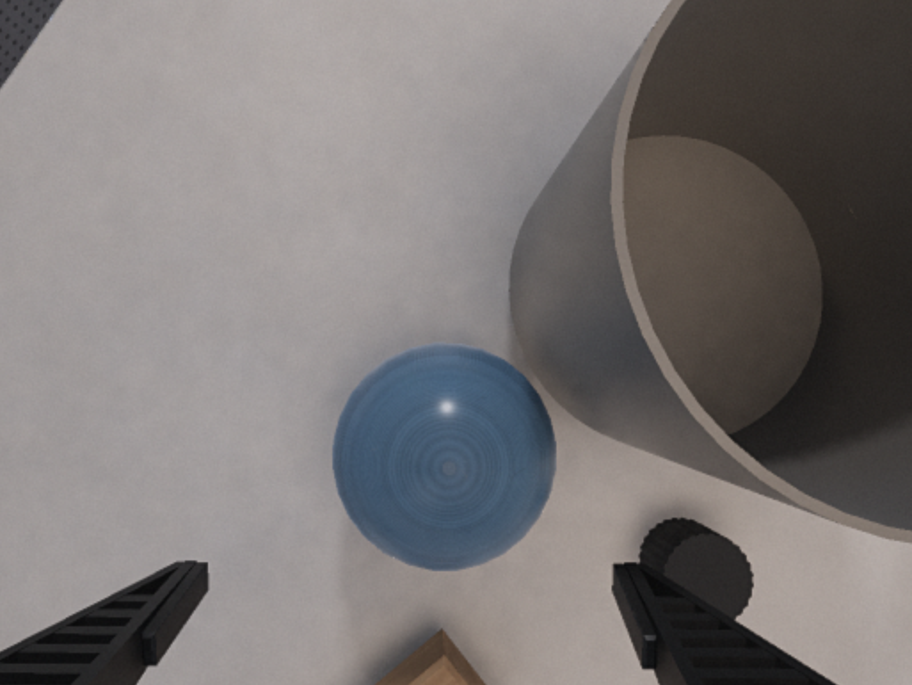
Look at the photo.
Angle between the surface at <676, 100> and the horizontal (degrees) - 90°
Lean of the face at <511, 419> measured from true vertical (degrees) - 51°
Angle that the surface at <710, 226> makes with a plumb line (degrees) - 90°
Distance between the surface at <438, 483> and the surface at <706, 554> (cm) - 8.3cm
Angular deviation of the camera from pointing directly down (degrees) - 3°
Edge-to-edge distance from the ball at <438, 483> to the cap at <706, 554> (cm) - 3.8cm
